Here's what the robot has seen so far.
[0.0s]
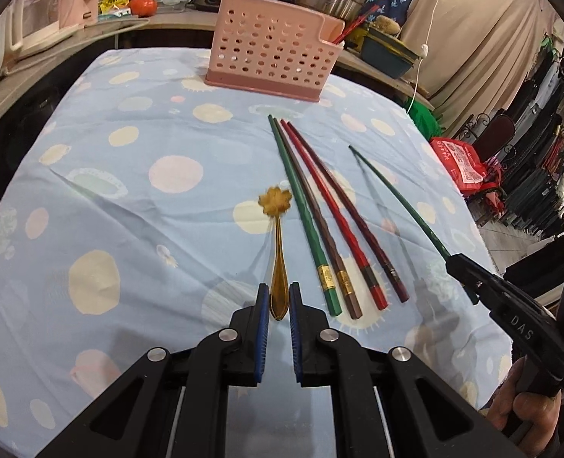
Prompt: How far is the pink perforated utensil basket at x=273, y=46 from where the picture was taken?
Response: About 9.7 inches.

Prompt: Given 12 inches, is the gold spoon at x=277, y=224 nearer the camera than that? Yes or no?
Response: Yes.

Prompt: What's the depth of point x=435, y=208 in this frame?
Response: About 11.2 inches.

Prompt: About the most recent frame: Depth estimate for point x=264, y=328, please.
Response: About 3.4 inches.

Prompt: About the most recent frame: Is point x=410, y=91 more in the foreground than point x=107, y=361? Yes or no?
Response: No.

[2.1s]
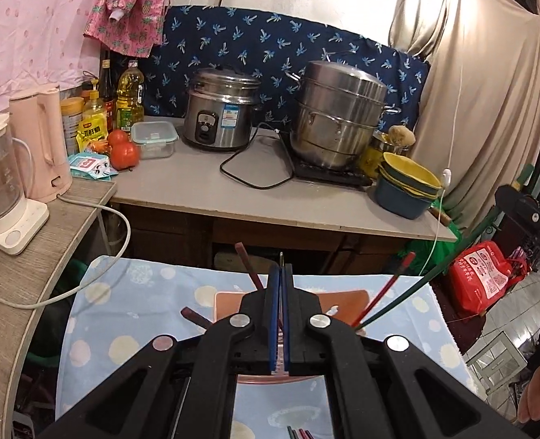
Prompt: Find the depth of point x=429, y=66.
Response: About 32.3 inches.

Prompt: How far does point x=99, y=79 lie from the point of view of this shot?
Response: About 25.2 inches.

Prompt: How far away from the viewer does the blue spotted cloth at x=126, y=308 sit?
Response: About 13.5 inches.

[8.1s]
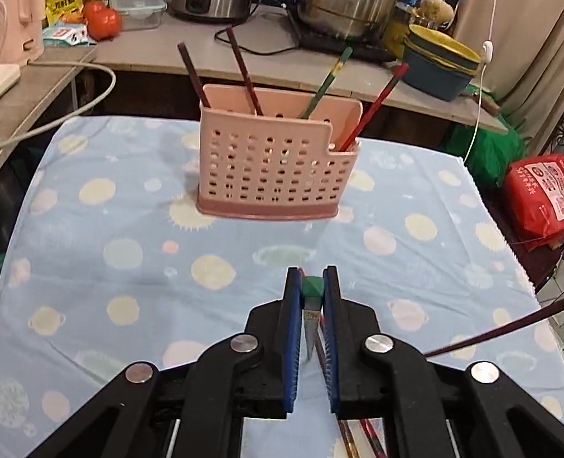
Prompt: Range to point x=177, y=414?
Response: About 2.8 inches.

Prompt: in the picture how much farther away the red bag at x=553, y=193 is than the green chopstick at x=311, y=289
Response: About 29.8 inches.

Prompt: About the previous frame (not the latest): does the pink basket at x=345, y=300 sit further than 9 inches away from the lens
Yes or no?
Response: Yes.

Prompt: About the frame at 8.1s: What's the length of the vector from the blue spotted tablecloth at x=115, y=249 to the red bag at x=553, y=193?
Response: About 47.4 inches.

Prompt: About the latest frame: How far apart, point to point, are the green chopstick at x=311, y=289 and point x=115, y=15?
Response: About 32.7 inches.

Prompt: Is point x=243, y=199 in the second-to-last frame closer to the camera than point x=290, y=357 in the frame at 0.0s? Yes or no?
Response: No.

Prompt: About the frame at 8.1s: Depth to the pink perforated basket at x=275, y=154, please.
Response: About 14.2 inches.

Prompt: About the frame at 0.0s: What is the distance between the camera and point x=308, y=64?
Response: About 11.0 inches.

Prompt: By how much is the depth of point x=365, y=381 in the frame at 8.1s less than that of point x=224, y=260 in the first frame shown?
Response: 3.3 inches.

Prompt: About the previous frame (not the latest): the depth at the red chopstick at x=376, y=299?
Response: About 11.4 inches.

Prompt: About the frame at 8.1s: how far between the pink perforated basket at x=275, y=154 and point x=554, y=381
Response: About 18.4 inches.

